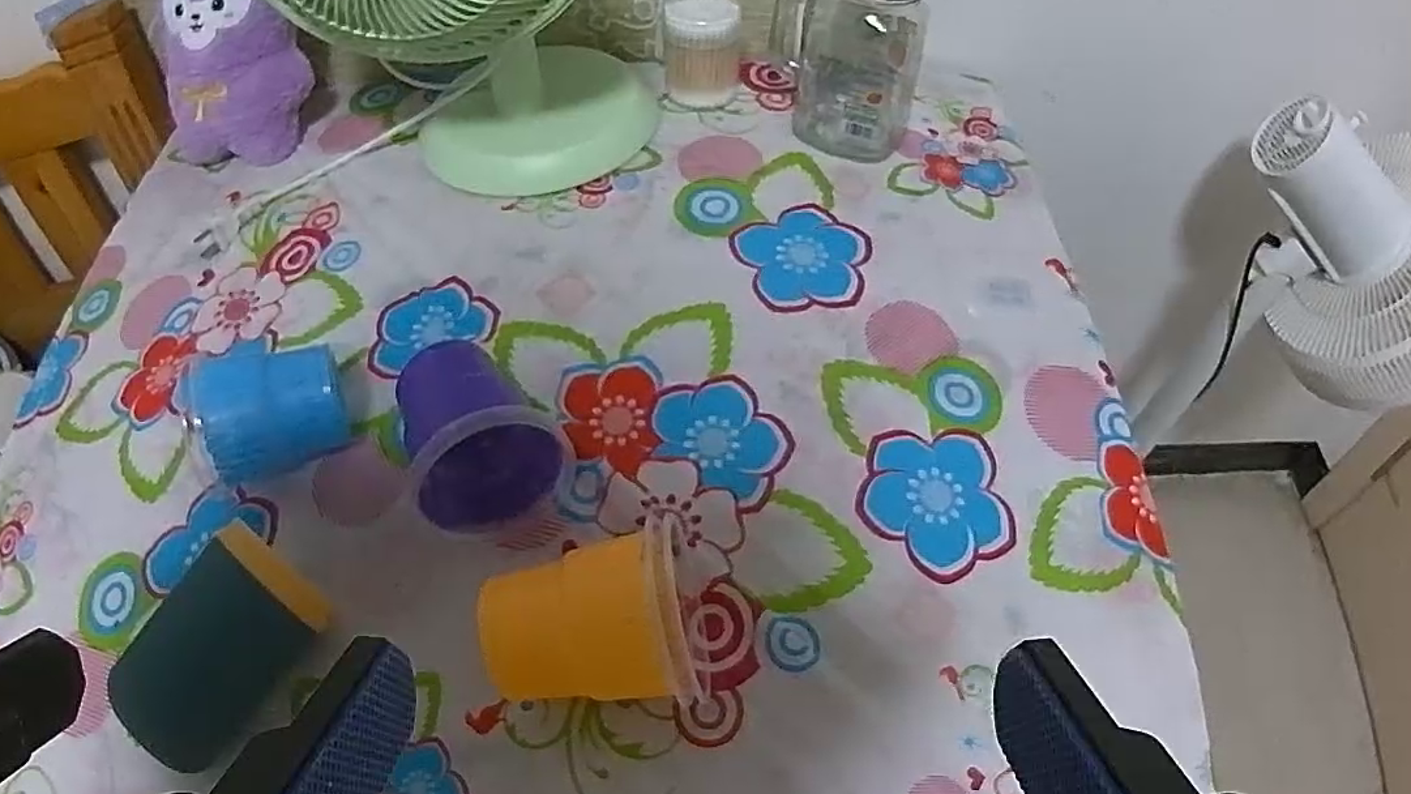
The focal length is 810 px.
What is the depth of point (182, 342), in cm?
44.3
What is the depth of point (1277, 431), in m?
1.15
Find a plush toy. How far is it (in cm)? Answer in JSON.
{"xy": [240, 81], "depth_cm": 48.5}
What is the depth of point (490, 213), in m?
0.50
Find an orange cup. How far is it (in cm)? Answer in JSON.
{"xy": [589, 623], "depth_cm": 28.7}
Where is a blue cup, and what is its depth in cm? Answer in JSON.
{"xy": [263, 412], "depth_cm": 34.8}
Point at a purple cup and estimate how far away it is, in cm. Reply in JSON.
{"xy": [487, 459], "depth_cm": 36.0}
